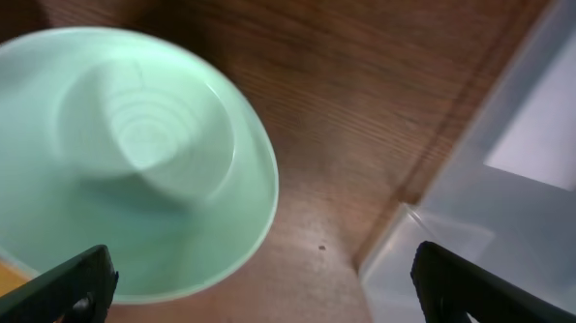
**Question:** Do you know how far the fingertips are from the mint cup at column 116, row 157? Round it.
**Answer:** 11 cm

